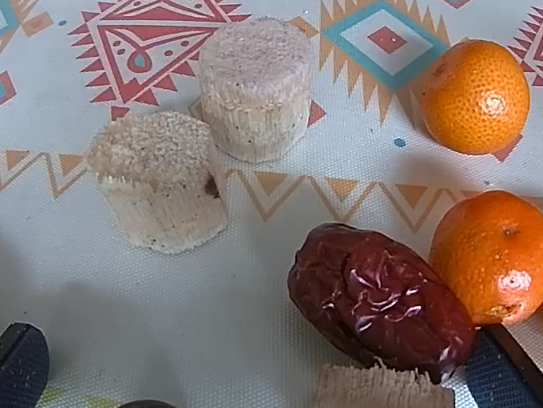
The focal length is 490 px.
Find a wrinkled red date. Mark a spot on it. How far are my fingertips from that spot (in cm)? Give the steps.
Where the fingertips would meet: pixel (258, 313), depth ≈ 13.1 cm
Wrinkled red date: pixel (360, 286), depth ≈ 9.9 cm
Ahead = object depth - fingertip depth = 9.9 - 13.1 = -3.2 cm
Right of the fingertips ≈ 2.1 cm
Down from the fingertips ≈ -1.4 cm
Total distance = √(ahead² + right² + down²) = √((-3.2)² + 2.1² + (-1.4)²) = 4.1 cm
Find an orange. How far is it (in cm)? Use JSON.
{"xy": [493, 250], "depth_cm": 10.0}
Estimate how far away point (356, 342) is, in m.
0.100
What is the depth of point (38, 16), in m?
0.198
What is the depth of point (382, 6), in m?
0.200
